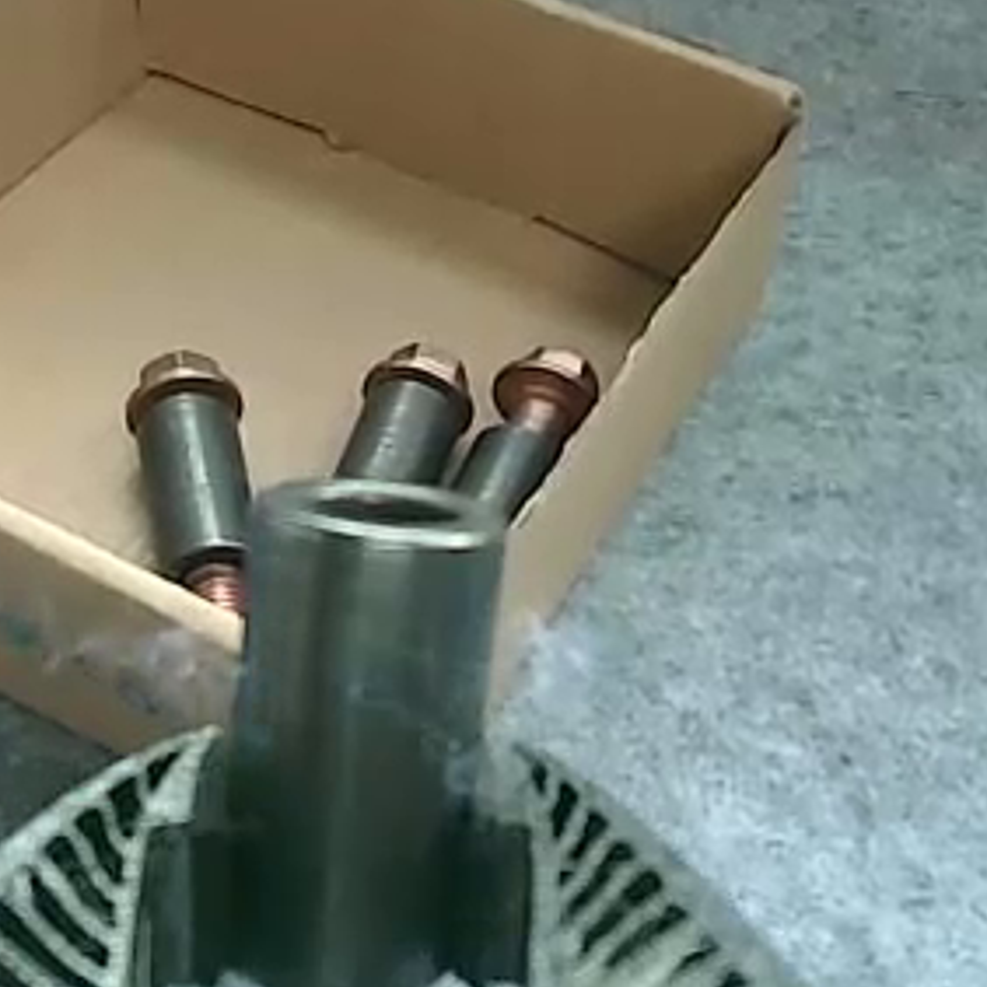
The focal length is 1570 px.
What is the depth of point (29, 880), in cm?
10.2
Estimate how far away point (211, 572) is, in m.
0.255
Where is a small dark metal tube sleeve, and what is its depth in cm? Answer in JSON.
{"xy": [358, 736], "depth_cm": 10.7}
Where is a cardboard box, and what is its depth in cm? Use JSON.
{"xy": [208, 120], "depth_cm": 35.0}
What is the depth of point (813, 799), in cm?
24.6
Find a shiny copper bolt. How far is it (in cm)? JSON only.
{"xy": [187, 404], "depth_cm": 27.1}
